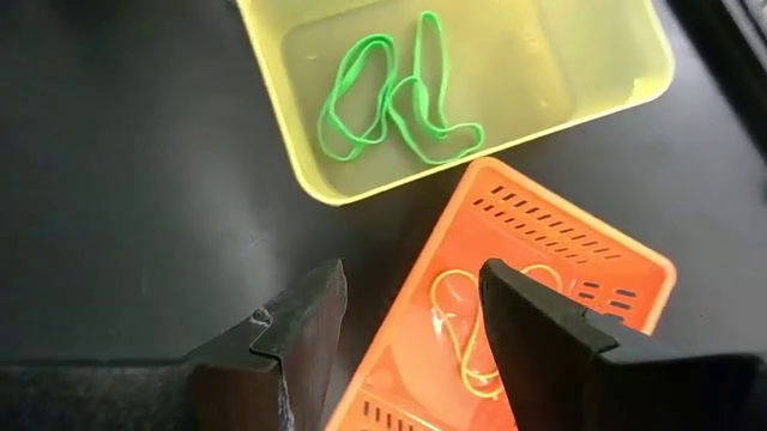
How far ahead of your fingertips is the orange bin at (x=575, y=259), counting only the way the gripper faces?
approx. 11.2cm
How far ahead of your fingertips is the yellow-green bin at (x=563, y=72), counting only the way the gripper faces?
approx. 16.6cm
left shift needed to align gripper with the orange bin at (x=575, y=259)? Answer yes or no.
no
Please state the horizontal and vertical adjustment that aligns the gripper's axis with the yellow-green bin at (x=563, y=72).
right by 10.4cm and up by 5.5cm
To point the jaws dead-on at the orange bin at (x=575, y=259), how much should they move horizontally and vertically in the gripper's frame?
right by 10.5cm and down by 5.0cm
